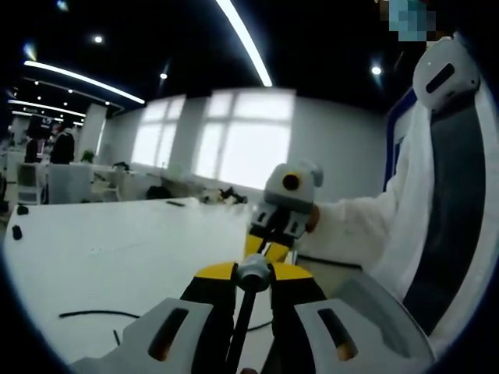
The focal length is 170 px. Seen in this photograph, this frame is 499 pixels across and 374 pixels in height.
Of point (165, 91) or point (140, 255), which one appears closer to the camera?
point (140, 255)

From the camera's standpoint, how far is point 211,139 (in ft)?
8.99

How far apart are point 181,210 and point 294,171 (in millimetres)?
1126

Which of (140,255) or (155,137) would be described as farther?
(155,137)

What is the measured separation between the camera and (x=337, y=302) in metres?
0.05

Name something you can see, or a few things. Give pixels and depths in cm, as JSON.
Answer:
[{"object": "gland", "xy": [253, 271], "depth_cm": 9.2}]

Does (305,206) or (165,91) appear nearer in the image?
(305,206)

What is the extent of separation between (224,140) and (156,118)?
6.594 feet

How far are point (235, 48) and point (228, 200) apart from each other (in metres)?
2.32

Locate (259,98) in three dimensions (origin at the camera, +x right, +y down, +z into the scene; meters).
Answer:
(0.121, -1.540, 2.492)

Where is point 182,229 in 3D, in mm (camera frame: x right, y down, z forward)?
(-376, 218, 813)

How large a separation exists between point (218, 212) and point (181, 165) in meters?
1.97

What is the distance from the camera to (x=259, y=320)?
313mm

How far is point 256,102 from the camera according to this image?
8.221 ft

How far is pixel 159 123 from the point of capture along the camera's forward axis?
121.88 inches

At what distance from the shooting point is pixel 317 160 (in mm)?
2264

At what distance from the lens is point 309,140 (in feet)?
7.50

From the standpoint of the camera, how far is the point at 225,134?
266.2 cm
